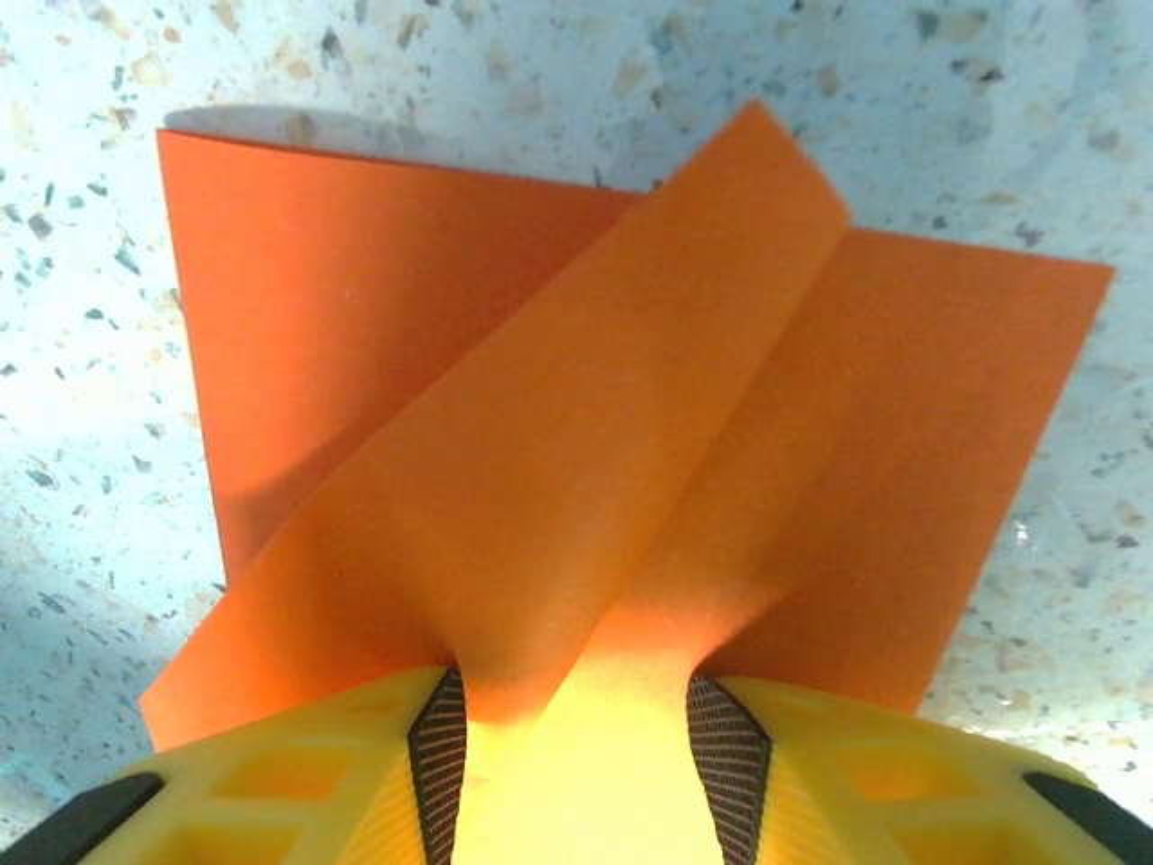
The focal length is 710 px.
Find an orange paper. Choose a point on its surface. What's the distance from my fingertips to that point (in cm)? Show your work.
Where the fingertips would meet: at (589, 701), depth ≈ 9.3 cm
Orange paper: at (750, 431), depth ≈ 7.2 cm
Ahead = object depth − fingertip depth = 7.2 − 9.3 = -2.1 cm
Right of the fingertips ≈ 1.6 cm
Down from the fingertips ≈ -3.5 cm
Distance = √(ahead² + right² + down²) = √((-2.1)² + 1.6² + (-3.5)²) = 4.4 cm
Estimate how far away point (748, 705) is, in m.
0.076
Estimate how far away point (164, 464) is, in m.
0.098
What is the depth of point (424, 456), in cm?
8.0
